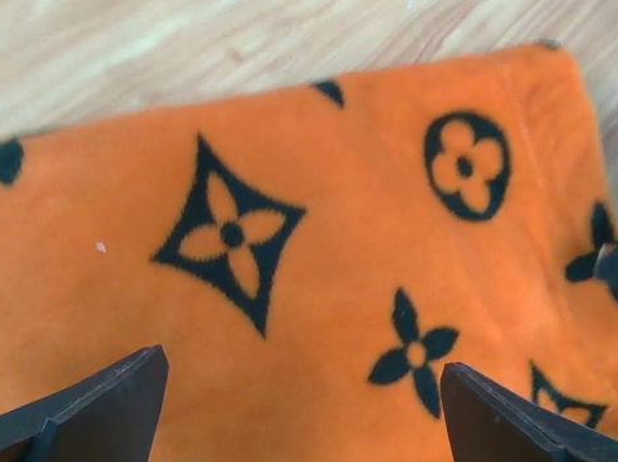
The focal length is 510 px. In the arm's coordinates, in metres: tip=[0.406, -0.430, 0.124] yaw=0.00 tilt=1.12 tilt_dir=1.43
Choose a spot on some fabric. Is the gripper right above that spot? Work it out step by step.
Fabric: pixel (318, 243)
Spot straight below the gripper: (270, 376)
Offset right in the image ≈ 0.018 m
Offset up in the image ≈ 0.054 m
Image right, in the arm's axes = (cos(yaw), sin(yaw)) = (cos(0.00), sin(0.00)) = (1.000, 0.000)
Image up, in the arm's axes = (-sin(yaw), cos(yaw)) = (0.000, 1.000)
Move = offset right * image right + offset up * image up = 0.018 * (1.000, 0.000) + 0.054 * (0.000, 1.000) = (0.018, 0.054) m
New position = tip + move = (0.406, -0.430) + (0.018, 0.054) = (0.424, -0.376) m
Distance to move = sqrt(0.018^2 + 0.054^2) = 0.057 m
Lined up (within 0.02 m)? 0.057 >= 0.02, so no
